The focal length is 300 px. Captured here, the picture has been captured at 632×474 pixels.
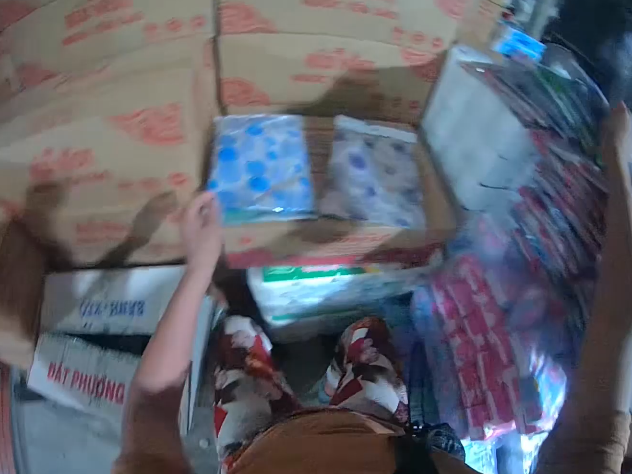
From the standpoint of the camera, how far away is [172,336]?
13.09 inches

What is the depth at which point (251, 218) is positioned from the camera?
1.708 feet

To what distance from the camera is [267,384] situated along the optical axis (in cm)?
51.9

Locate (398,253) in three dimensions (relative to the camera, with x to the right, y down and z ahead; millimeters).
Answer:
(188, 37, 659)

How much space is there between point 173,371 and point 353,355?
43.4cm

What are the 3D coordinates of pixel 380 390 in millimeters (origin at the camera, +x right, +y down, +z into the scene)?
(133, 309, 529)

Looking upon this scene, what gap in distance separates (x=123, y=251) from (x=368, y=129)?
700 millimetres

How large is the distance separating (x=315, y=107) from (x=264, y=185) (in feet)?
1.06

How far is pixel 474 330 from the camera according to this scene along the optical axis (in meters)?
0.53

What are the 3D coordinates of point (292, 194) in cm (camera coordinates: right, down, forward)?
(-4.3, -8.1, 55.4)

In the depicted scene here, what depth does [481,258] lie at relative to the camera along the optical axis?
0.53 meters

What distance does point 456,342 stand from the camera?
568mm

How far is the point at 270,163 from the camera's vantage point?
0.58 metres

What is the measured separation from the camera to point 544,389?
32.7 cm

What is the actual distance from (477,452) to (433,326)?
1.279 ft

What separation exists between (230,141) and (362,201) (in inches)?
11.99

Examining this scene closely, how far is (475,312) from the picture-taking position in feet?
1.75
